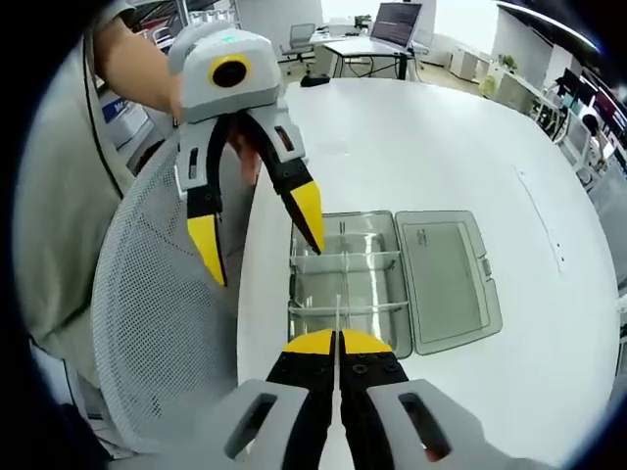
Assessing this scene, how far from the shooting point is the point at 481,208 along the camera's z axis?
28.3 centimetres

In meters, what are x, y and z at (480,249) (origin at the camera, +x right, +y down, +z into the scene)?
(0.192, 0.014, 0.211)

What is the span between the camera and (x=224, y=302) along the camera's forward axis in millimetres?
250

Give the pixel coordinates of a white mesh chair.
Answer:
(161, 322)

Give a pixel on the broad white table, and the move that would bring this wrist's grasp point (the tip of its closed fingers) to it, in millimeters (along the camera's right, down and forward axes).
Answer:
(440, 147), offset (223, -247, 232)

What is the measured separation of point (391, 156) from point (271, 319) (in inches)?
12.97

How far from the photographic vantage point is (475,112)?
464 mm

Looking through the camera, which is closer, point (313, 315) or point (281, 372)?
point (281, 372)

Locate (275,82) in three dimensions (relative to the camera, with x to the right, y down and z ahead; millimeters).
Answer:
(-38, -111, 113)

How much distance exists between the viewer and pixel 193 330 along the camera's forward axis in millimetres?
202

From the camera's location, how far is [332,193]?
30.9cm

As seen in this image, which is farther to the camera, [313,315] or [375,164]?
[375,164]

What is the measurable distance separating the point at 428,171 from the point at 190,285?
41.5 cm

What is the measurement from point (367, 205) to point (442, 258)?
0.425 ft

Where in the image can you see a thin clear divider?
(338,314)

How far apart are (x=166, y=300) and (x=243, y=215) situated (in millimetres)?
181

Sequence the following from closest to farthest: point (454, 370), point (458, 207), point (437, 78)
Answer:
point (454, 370), point (458, 207), point (437, 78)

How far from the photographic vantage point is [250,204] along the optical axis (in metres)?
0.330

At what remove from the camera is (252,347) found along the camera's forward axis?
21.0cm

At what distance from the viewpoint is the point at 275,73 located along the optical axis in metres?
0.110
